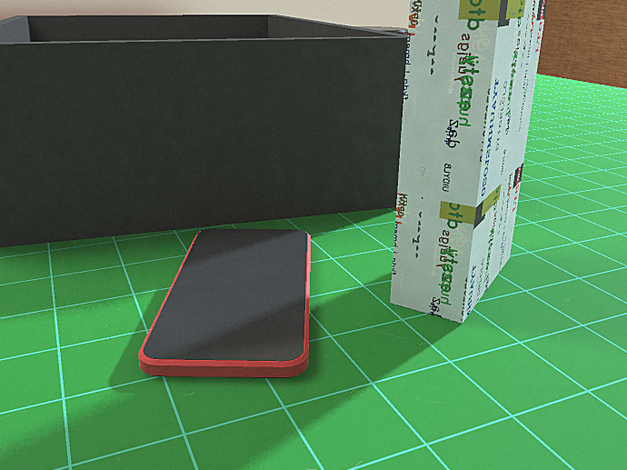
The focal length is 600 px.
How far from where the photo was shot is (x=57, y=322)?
286 mm

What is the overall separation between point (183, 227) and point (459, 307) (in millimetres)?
196

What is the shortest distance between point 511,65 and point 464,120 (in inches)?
1.50

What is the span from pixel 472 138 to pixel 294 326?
0.11m

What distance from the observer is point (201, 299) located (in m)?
0.29

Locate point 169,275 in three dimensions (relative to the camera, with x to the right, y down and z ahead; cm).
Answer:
(-8.0, 2.3, 33.3)

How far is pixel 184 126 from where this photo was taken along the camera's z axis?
374 mm

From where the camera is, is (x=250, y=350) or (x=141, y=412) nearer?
(x=141, y=412)

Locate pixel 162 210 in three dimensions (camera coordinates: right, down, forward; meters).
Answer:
(-0.099, -0.016, 0.389)

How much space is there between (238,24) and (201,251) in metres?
0.47

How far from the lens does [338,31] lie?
51.4 cm

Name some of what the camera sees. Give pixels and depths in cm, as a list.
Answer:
- phone [235,308]: 28.4 cm

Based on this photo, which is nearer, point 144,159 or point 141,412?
point 141,412

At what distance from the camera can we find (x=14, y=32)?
56.5cm

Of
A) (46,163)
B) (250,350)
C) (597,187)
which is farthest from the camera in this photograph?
(597,187)

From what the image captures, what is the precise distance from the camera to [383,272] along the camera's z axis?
0.34 m

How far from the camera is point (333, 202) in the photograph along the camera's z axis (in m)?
0.42

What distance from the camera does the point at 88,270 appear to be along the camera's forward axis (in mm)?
338
